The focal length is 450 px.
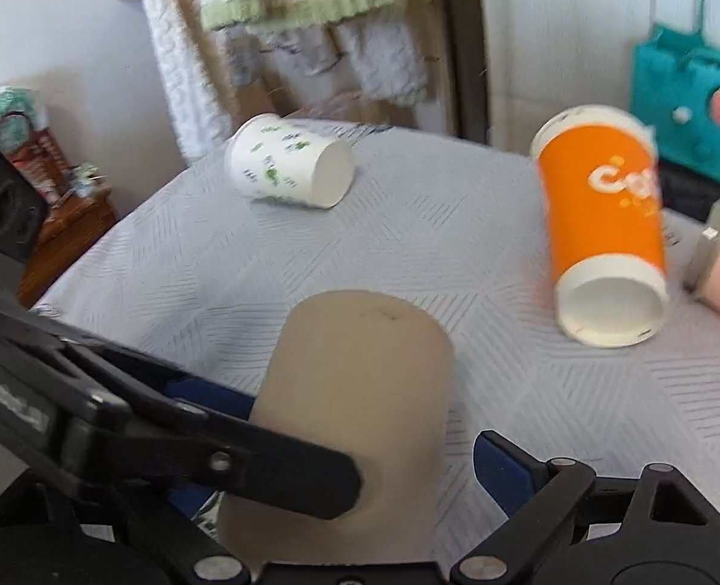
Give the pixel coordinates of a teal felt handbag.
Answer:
(717, 104)

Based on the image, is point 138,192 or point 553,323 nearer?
point 553,323

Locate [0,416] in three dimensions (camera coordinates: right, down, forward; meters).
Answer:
(-0.067, 0.021, 0.061)

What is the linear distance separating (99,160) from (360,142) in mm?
1144

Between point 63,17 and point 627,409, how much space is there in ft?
4.884

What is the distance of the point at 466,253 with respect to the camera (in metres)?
0.277

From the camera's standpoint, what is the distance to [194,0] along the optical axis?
74.6cm

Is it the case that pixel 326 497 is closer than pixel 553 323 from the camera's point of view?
Yes

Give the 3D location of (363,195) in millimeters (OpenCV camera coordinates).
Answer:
(2, -75, 338)

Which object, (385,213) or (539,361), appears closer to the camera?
(539,361)

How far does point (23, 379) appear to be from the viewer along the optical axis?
0.064 metres

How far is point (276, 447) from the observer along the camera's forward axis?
0.310 ft

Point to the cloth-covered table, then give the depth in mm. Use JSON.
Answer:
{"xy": [174, 255], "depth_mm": 333}

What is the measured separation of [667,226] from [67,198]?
116.4cm

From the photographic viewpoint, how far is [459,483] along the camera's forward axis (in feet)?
0.583

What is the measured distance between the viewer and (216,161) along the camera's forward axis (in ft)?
1.408

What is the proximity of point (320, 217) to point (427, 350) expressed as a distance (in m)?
0.203

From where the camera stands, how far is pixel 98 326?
0.955 ft

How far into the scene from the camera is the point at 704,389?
181 millimetres
